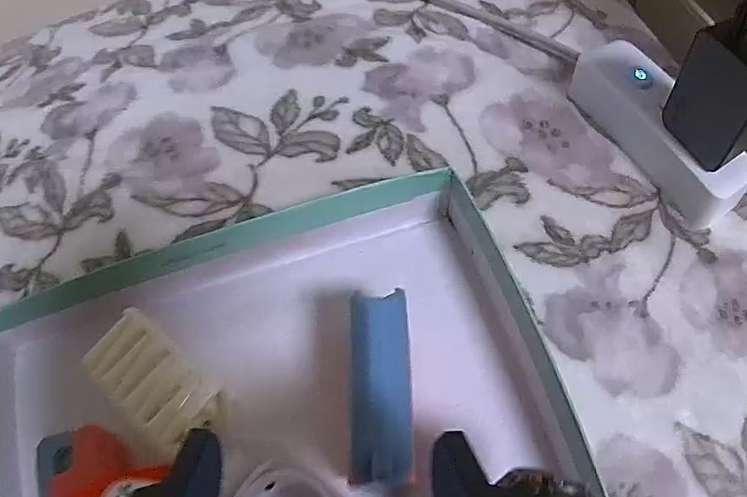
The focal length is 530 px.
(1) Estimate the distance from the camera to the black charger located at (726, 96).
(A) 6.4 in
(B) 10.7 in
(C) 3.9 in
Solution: A
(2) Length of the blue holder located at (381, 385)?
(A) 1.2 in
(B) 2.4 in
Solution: B
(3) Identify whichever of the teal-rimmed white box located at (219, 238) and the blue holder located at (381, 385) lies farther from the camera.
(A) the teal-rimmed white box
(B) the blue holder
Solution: A
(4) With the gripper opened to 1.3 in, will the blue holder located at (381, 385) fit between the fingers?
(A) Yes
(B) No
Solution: A
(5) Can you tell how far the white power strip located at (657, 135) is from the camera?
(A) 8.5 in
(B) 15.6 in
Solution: A
